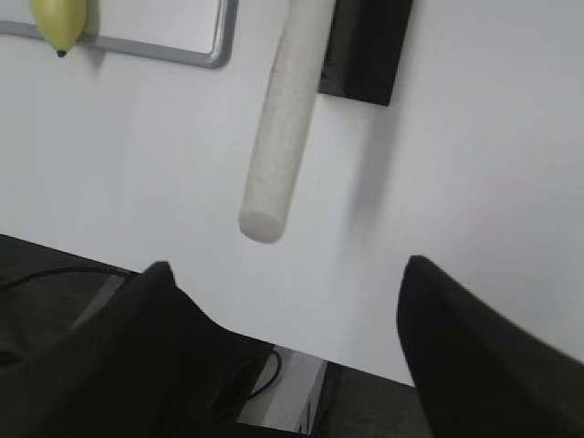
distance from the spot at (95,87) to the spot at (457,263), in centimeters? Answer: 28.9 cm
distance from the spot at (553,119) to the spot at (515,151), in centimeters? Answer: 2.9 cm
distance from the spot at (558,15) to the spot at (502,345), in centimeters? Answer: 27.5 cm
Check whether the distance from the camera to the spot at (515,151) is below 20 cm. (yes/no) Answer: no
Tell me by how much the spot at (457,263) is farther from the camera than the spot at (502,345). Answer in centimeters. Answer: 22.8 cm
